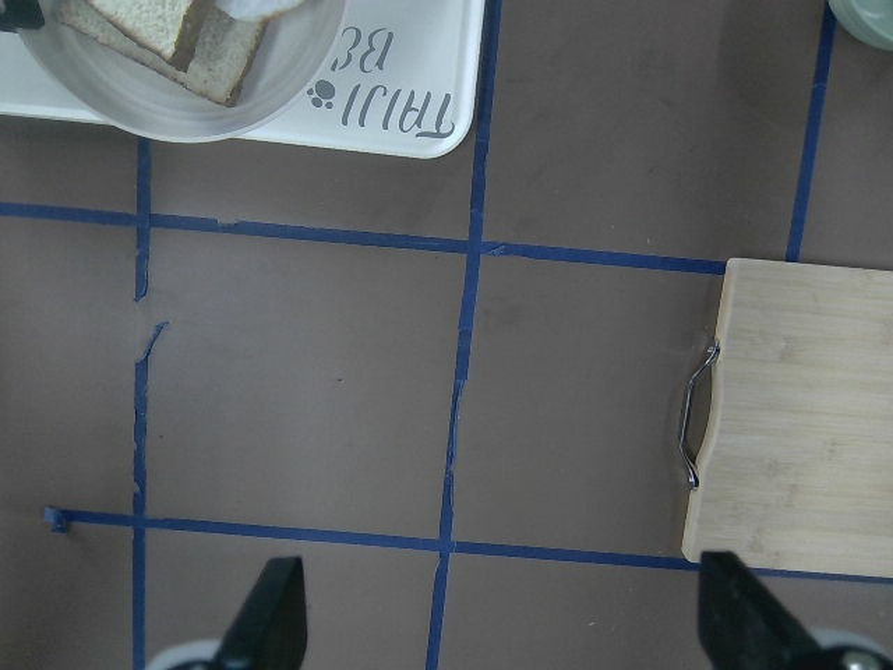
How do I reposition the tool tip sideways and up or down so it's aimed at the bread @ <228, 45>, in mm? Move the gripper 141mm to the left and 201mm up.
Need depth of the bread @ <228, 45> from the camera. In mm, please. 376mm from the camera.
